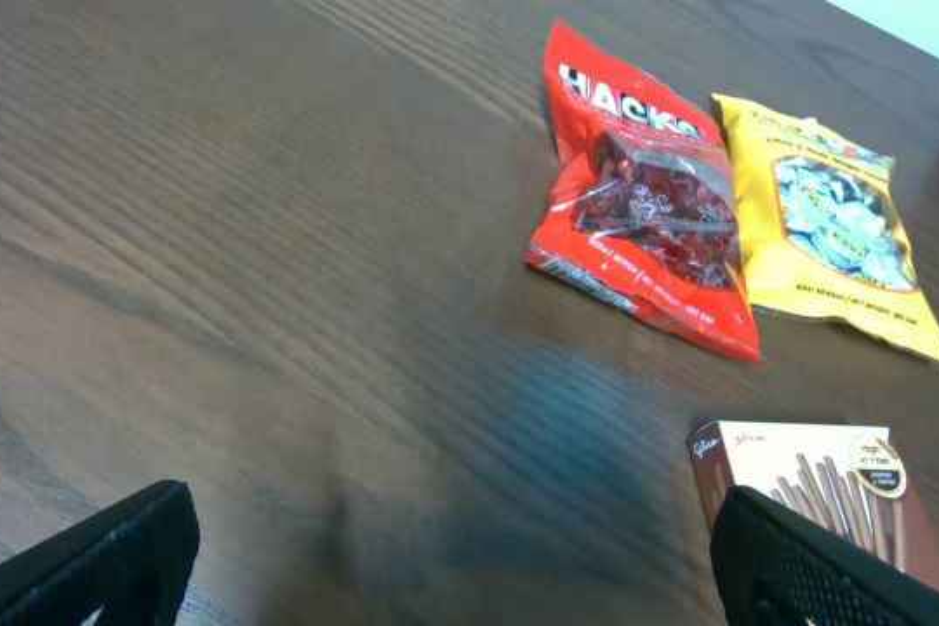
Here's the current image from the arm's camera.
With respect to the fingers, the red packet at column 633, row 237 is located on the right.
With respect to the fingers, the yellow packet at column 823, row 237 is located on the right.
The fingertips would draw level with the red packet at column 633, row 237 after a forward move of 5.8 inches.
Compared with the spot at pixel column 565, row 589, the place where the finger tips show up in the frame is higher.
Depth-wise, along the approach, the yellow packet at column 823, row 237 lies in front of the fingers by 7.3 inches.
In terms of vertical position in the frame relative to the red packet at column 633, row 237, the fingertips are further down.
